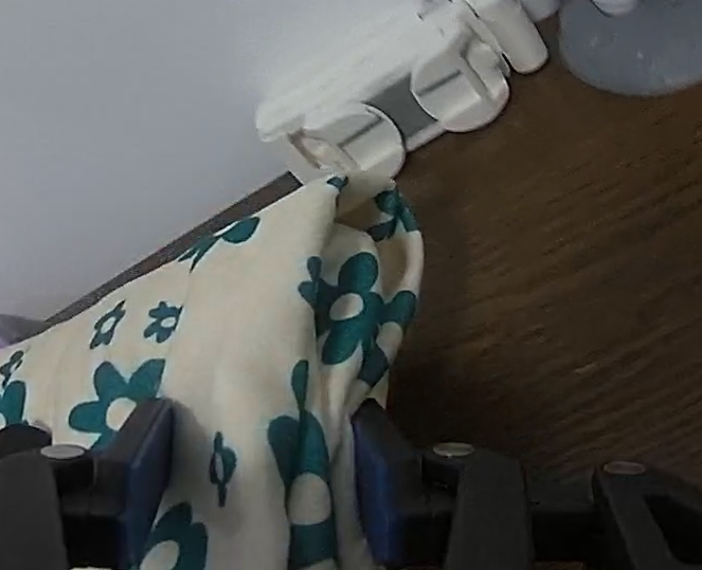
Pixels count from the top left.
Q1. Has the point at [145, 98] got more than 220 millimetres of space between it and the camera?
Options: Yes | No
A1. Yes

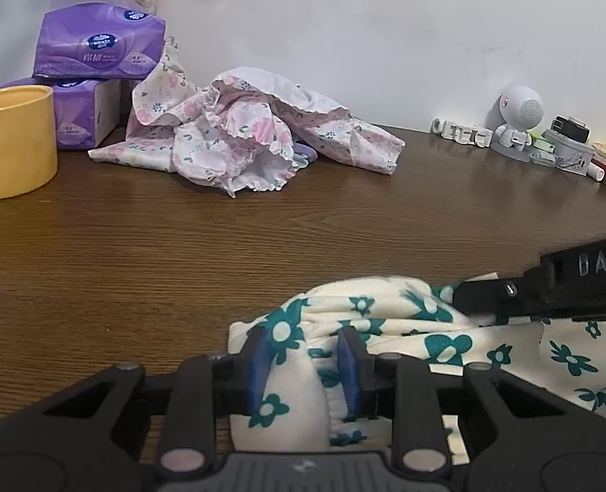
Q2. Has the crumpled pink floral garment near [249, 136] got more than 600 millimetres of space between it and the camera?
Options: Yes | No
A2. No

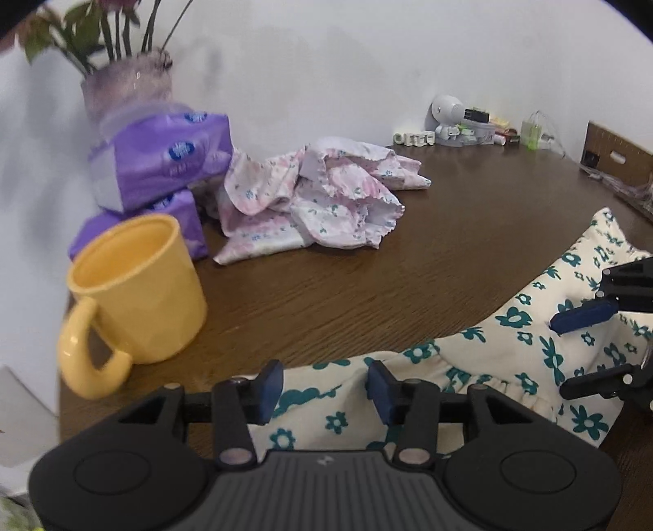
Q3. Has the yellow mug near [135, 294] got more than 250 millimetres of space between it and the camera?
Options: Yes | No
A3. No

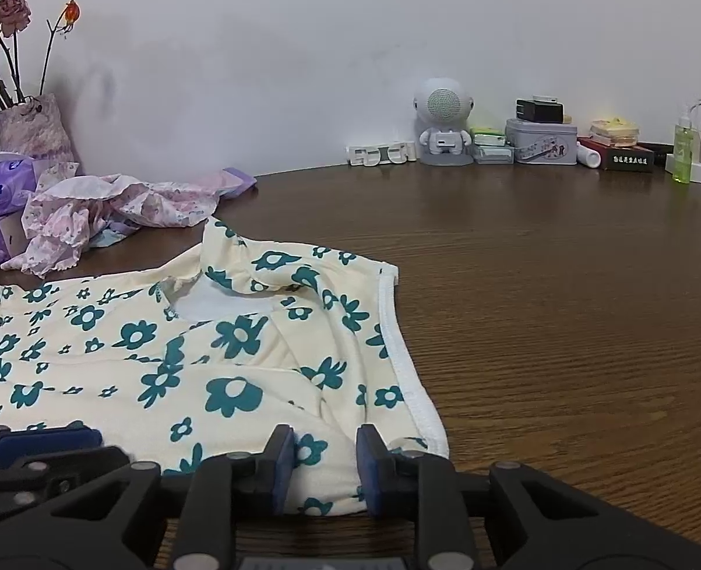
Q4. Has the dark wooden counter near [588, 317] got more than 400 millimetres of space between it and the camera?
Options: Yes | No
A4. No

